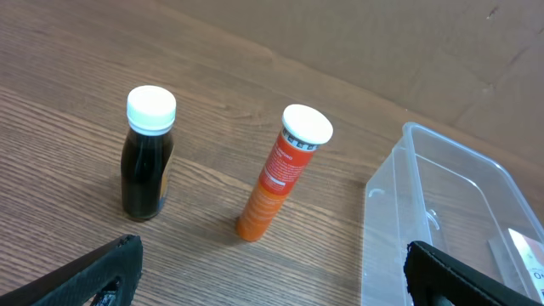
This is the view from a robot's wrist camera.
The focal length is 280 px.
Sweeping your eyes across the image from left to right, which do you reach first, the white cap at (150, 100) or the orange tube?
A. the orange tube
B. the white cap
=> B.
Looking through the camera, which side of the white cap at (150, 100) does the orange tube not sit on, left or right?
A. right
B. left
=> B.
